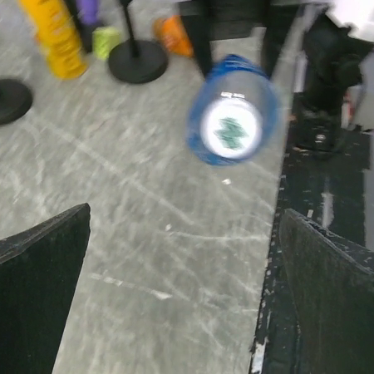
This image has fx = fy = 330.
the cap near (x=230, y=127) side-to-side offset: 2cm to the right
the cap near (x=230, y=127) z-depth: 18cm
